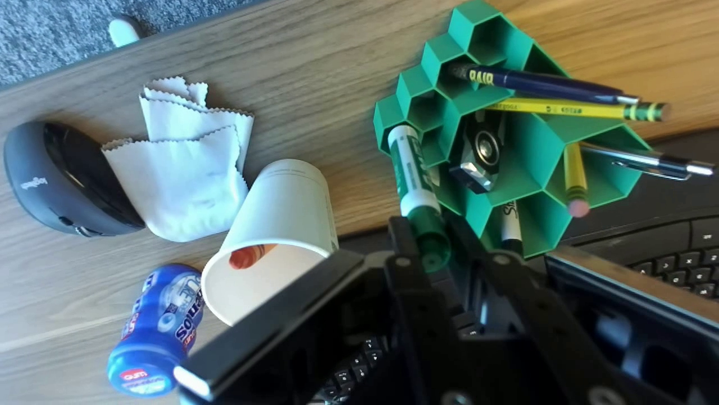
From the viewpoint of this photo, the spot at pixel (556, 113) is 20.2 cm away.
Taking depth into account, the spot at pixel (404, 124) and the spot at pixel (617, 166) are 12.3 cm apart.
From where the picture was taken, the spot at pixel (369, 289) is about 12.0 cm away.
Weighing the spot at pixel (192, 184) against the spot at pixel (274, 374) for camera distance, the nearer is the spot at pixel (274, 374).
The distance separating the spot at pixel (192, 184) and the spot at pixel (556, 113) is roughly 24.7 cm.
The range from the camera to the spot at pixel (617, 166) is 23.3 cm.
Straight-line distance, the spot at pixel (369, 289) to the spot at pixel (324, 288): 1.6 cm.
